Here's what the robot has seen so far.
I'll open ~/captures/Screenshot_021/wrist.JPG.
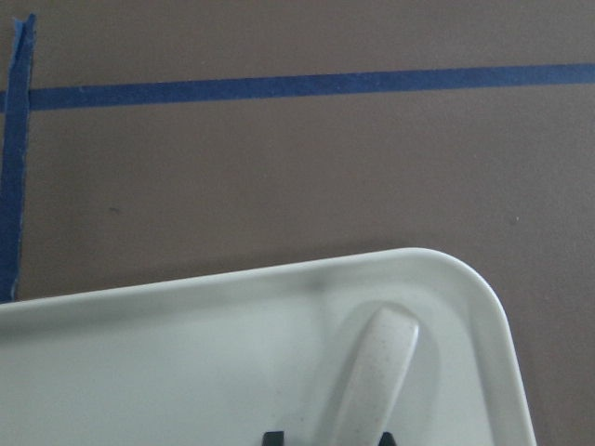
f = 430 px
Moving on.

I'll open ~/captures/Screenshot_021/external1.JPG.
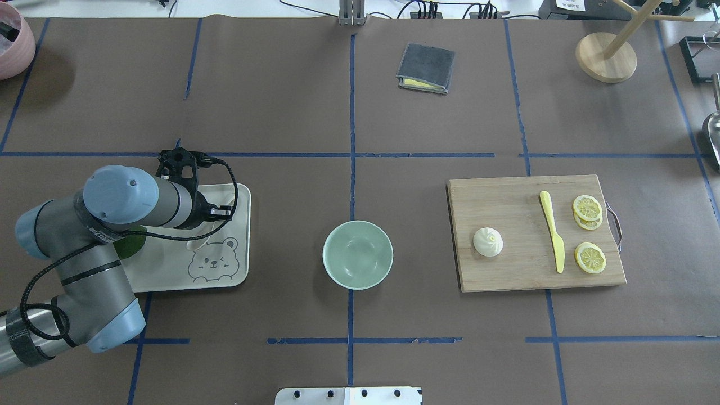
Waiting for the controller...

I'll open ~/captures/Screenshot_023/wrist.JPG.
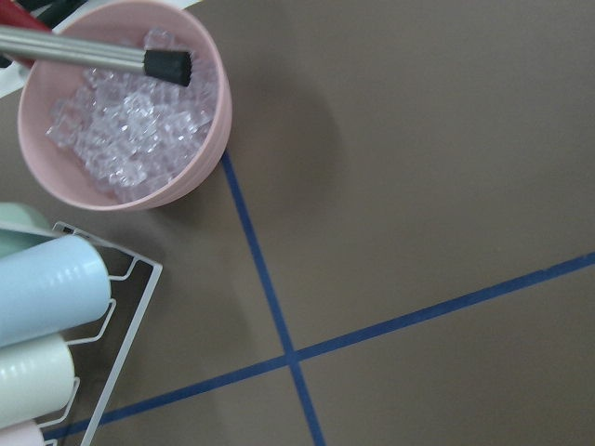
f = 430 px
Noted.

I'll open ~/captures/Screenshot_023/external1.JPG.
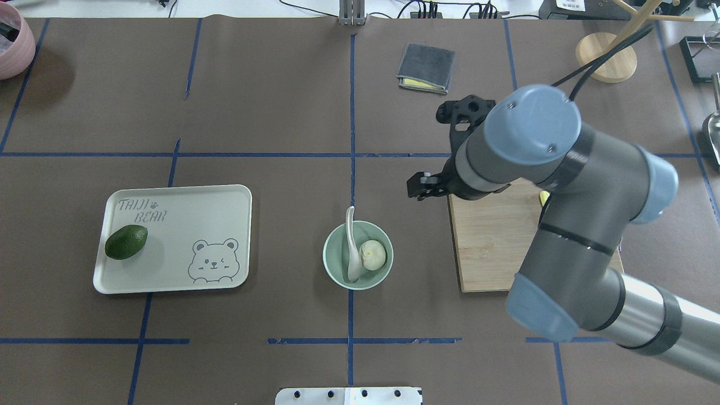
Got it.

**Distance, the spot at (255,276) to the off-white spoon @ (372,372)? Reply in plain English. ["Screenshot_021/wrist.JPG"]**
The 3D distance between the spot at (255,276) and the off-white spoon @ (372,372) comes to 5.7 centimeters.

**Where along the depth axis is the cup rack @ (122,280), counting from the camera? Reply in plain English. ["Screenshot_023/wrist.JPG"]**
In camera coordinates, the cup rack @ (122,280) has a depth of 44.4 centimeters.

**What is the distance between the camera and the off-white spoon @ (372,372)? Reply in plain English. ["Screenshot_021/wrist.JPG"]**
Along the camera's viewing axis, the off-white spoon @ (372,372) is 16.2 centimeters out.

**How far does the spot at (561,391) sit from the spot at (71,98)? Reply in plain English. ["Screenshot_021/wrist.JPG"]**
Measured in 3D, the distance from the spot at (71,98) to the spot at (561,391) is 23.2 centimeters.

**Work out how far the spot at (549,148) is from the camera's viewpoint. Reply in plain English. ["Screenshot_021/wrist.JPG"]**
The spot at (549,148) lies at roughly 18.9 centimeters from the camera.

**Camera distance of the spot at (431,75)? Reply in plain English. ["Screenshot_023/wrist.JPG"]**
The camera sees the spot at (431,75) at a depth of 41.3 centimeters.

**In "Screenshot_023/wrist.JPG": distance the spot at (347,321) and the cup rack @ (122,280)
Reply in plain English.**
The distance from the spot at (347,321) to the cup rack @ (122,280) is 23.3 centimeters.

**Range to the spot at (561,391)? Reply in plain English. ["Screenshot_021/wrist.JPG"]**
Along the camera's viewing axis, the spot at (561,391) is 16.7 centimeters out.

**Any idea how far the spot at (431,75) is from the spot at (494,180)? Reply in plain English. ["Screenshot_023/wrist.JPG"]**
The spot at (494,180) lies at a distance from the spot at (431,75) of about 11.7 centimeters.

